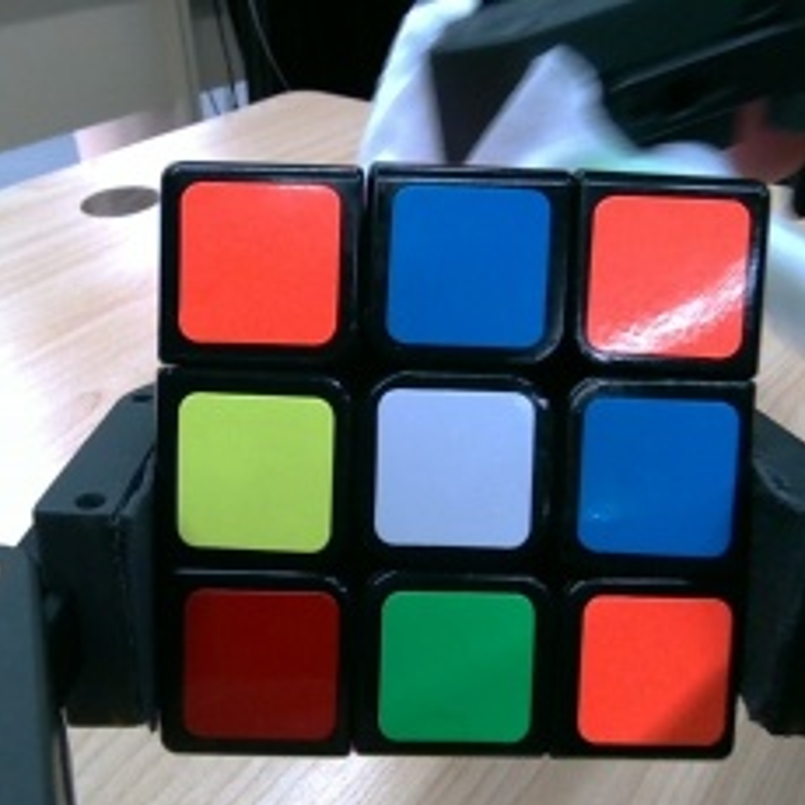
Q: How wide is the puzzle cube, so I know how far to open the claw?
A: 60mm
